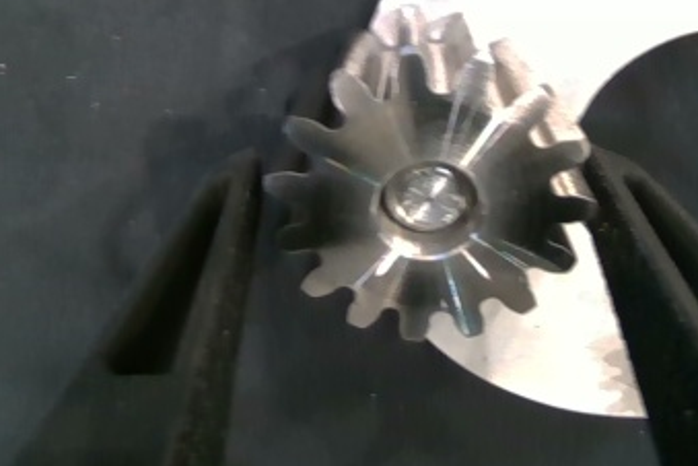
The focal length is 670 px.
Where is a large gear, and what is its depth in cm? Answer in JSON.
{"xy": [435, 201], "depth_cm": 10.3}
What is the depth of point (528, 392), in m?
0.162
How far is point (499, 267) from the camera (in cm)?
10.6
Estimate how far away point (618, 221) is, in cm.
10.2
